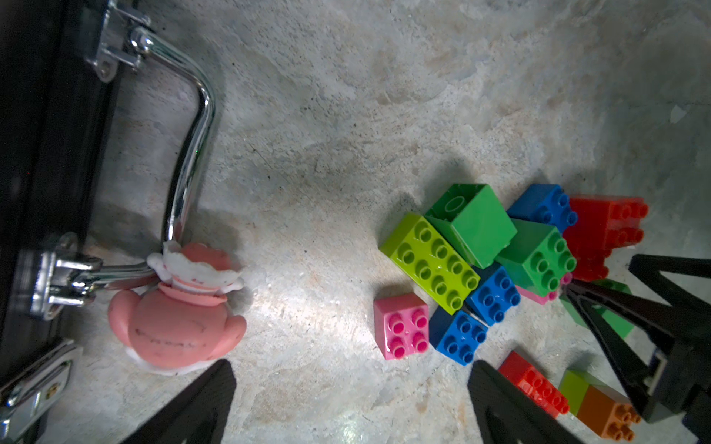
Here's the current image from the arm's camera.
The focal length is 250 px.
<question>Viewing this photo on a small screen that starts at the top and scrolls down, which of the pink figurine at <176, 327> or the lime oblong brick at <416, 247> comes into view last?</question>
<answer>the pink figurine</answer>
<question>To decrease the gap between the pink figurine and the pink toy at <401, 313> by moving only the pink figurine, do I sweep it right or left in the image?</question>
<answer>right</answer>
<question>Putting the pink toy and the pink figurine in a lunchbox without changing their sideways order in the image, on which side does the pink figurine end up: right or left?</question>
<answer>left</answer>
